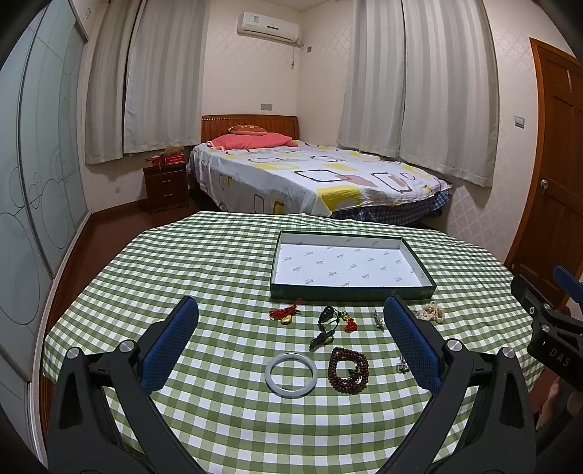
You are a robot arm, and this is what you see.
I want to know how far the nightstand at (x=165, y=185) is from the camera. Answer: 196 cm.
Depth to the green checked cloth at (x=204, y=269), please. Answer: 46 cm.
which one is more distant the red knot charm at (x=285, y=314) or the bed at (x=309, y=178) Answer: The bed.
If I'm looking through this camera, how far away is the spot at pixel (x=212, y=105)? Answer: 223 cm.
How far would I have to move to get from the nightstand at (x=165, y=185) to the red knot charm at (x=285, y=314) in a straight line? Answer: 213 cm.
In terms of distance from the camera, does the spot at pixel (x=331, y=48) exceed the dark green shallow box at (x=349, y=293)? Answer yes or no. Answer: Yes.
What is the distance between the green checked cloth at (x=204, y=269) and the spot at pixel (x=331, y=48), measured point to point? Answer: 295 cm.
